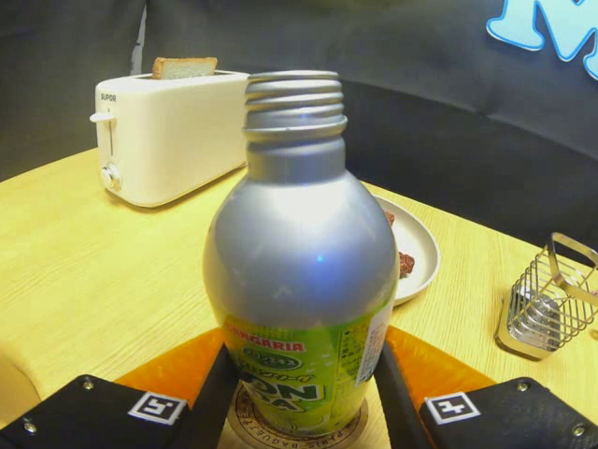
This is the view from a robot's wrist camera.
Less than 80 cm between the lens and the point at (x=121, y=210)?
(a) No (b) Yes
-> b
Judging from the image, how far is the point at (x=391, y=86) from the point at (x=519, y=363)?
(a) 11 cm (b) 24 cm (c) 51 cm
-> c
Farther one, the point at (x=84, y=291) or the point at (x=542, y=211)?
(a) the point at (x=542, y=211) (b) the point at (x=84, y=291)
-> a
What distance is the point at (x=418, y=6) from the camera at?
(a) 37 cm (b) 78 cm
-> a
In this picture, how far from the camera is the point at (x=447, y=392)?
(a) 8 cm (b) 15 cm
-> a
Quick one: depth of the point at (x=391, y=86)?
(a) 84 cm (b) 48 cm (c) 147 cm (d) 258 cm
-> b
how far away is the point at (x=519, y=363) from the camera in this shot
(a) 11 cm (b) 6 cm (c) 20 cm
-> c
